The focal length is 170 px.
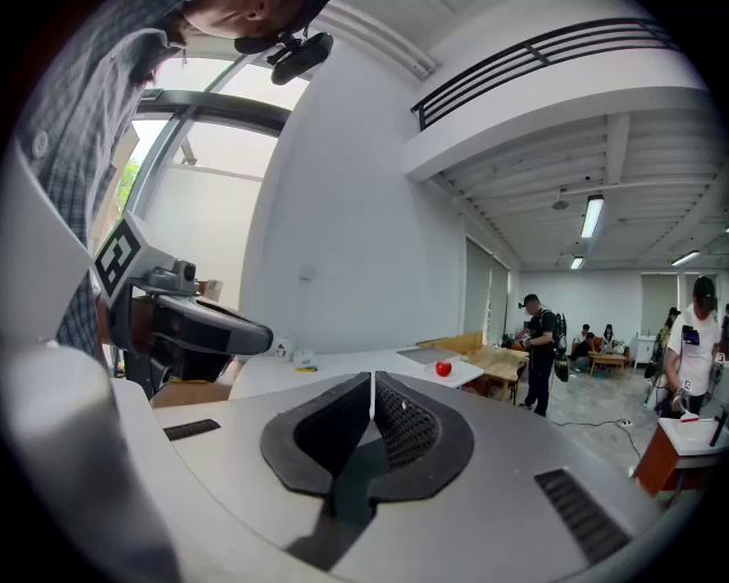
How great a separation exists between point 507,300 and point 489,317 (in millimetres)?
1704

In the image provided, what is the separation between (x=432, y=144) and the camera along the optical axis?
4.092ft

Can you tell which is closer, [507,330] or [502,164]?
[502,164]

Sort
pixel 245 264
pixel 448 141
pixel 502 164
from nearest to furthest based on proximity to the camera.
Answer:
pixel 245 264, pixel 448 141, pixel 502 164

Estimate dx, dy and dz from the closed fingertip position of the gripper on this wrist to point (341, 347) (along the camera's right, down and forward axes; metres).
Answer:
(-0.208, 0.350, 1.073)

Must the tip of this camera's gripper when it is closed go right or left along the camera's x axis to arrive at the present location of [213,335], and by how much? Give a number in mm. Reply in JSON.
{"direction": "left", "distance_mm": 107}

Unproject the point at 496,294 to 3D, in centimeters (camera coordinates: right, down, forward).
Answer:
(306.9, 7.9, 372.0)

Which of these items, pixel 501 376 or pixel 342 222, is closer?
pixel 342 222

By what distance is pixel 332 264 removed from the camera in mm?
1144

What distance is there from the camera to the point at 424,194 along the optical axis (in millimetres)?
1705

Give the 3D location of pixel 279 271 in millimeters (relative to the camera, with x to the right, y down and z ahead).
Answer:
(-548, -117, 955)

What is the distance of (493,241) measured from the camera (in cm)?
293.8

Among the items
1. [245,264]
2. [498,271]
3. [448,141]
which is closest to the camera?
[245,264]

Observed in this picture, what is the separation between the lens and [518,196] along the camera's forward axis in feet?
5.658

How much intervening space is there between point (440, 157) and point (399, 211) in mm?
616

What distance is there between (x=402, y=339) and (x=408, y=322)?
16.7cm

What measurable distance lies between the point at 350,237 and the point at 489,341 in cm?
414.9

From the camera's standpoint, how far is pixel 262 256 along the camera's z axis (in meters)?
0.894

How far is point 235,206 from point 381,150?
132.8 centimetres

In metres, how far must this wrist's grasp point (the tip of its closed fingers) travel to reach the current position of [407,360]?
0.930

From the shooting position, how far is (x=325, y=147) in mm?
1061

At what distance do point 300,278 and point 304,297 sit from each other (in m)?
0.125

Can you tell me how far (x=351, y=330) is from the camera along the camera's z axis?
1.228m

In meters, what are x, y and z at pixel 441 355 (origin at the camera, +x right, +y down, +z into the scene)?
(0.464, 0.431, 1.062)

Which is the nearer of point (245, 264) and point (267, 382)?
point (267, 382)

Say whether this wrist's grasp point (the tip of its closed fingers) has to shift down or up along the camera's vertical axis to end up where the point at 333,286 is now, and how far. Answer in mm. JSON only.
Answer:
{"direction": "up", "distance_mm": 85}

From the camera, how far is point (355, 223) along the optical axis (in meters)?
1.236
